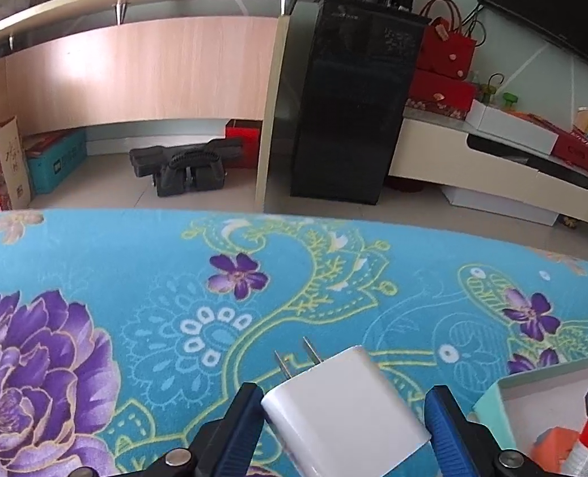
**What distance is the white wall charger at (x=342, y=426) from the camera at (mm)?**
92

**Let me know the depth of the spot at (x=397, y=145). Answer in mm.**
1160

**Let me know the depth of the box at (x=516, y=392). Answer in mm.**
173

**Estimate the camera's range to the blue floral cloth at (x=108, y=353). Answer in mm.**
186

**Depth check: which is nearer the camera, the spot at (x=303, y=434) or the black cabinet at (x=352, y=103)?**
spot at (x=303, y=434)

**What's the spatial distance between the white wall charger at (x=342, y=426) and the black cabinet at (x=352, y=103) (mm)?**
1091

**closer one? the spot at (x=456, y=56) / the spot at (x=366, y=422)**
spot at (x=366, y=422)

**Where along the depth axis is the spot at (x=533, y=303), counting from the camera (mm)?**
254

